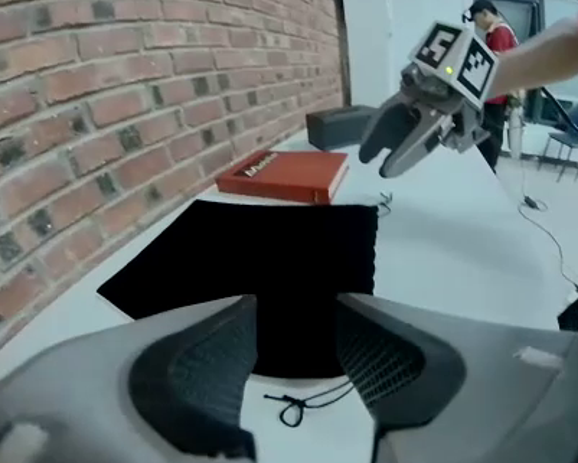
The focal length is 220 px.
what is distance of the surface at [353, 134] to the camera
Answer in cm. Roughly is fine.
Answer: The distance between the camera and the surface at [353, 134] comes out to 55 cm.
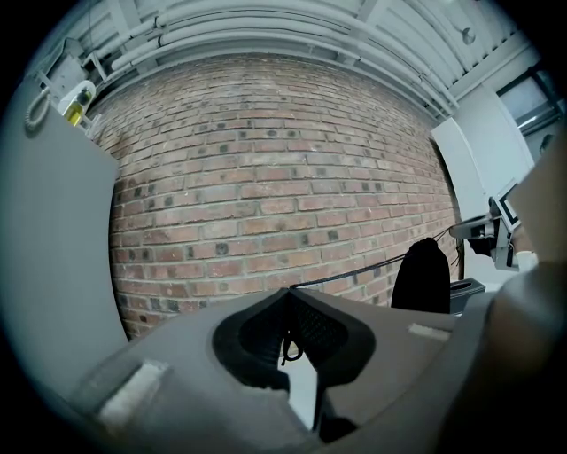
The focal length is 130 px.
what is distance of the surface at [190, 183] to the camera
Answer in cm. Roughly is fine.
Answer: The distance between the camera and the surface at [190, 183] comes out to 38 cm.
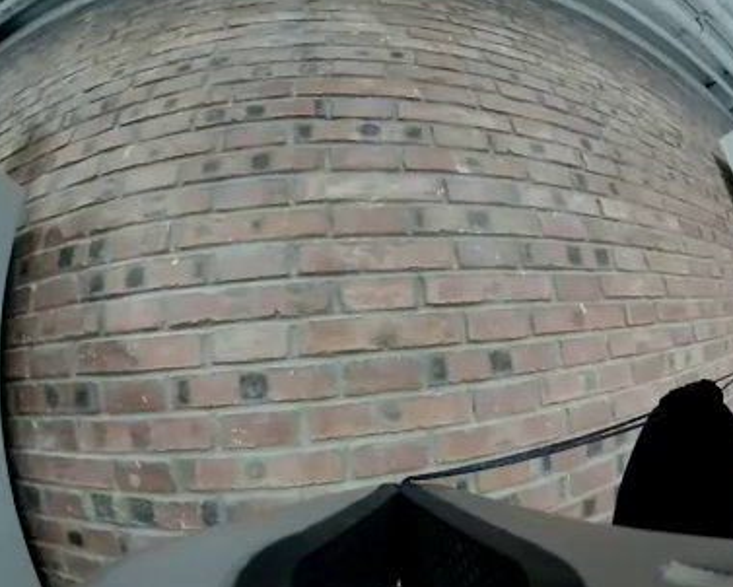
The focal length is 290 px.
what is distance of the surface at [399, 422] to the camera
Answer in cm. Roughly is fine.
Answer: The distance between the camera and the surface at [399, 422] comes out to 37 cm.
